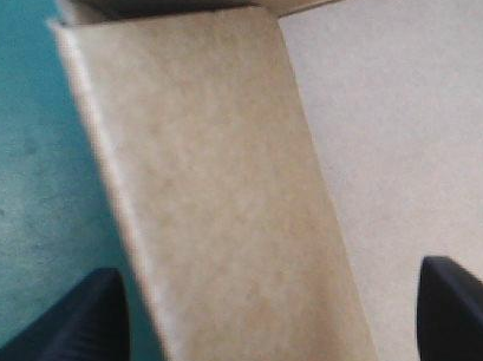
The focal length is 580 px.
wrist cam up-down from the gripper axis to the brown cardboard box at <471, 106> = Up by 2 cm
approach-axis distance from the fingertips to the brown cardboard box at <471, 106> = 7 cm
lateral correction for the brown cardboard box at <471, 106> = Right by 6 cm
